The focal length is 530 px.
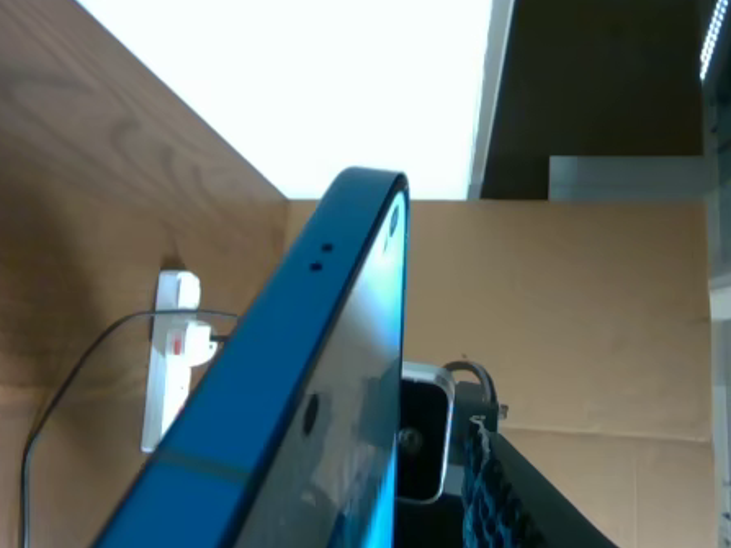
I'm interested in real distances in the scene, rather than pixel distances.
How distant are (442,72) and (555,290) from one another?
0.509m

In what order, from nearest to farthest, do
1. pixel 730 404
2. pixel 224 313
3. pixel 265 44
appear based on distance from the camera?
1. pixel 265 44
2. pixel 224 313
3. pixel 730 404

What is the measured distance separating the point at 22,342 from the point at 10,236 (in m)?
0.084

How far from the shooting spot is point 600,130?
880 mm

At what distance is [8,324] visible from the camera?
405mm

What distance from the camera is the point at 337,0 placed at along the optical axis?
0.447m

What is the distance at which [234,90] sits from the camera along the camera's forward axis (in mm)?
618

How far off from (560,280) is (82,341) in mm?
746

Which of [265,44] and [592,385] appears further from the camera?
[592,385]

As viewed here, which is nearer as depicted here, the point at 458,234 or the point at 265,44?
the point at 265,44

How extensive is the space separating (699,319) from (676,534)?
0.345 metres

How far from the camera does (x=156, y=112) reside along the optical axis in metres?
0.588

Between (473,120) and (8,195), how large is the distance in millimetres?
503

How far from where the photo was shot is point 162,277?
0.608 metres

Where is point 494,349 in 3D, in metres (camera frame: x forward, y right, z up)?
(0.937, 0.228, -0.133)

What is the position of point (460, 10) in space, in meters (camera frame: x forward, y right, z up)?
(0.453, 0.082, 0.227)

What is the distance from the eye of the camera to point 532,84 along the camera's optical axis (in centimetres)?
77.1

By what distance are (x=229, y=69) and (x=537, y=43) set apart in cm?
38.7

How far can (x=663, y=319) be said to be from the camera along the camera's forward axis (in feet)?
2.886

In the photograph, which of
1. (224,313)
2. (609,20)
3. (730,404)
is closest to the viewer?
(609,20)

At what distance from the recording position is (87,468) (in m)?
0.502

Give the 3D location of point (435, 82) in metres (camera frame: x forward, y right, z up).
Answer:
(0.576, 0.077, 0.209)

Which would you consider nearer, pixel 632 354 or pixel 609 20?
pixel 609 20
